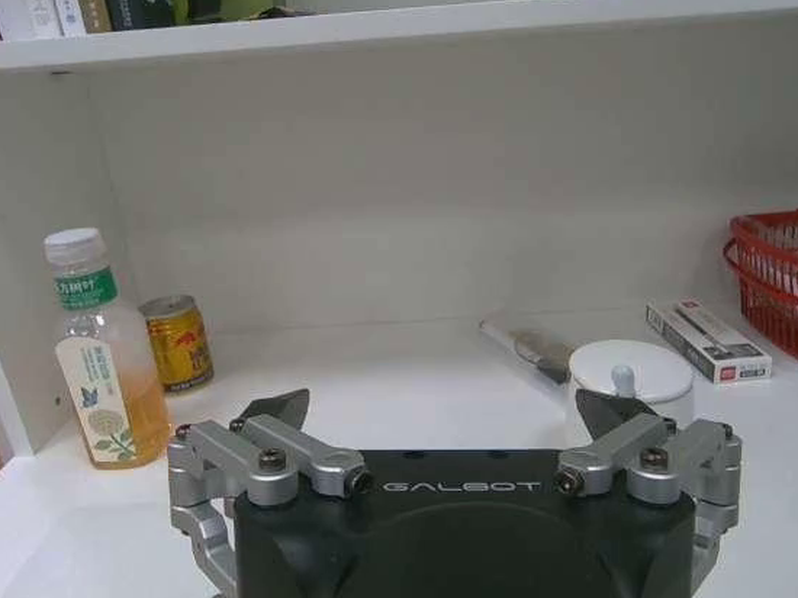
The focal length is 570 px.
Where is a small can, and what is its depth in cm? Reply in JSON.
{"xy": [177, 343], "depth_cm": 57.9}
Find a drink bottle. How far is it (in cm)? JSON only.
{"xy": [102, 349], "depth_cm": 45.0}
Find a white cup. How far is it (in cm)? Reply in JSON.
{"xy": [627, 379], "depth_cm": 36.1}
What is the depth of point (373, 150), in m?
0.66
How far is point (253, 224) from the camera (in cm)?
69.2
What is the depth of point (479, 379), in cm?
59.3
